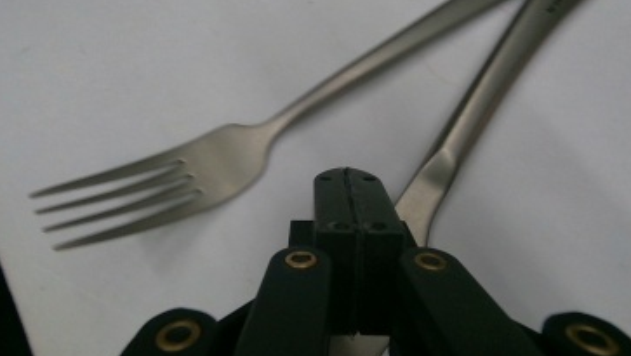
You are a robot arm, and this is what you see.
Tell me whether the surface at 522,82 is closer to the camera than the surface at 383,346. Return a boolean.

False

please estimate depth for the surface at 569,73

~12.9 cm

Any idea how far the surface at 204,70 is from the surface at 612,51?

~14.2 cm

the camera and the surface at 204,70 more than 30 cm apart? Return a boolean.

False

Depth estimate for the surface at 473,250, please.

~11.2 cm

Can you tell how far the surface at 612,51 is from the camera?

~13.2 cm

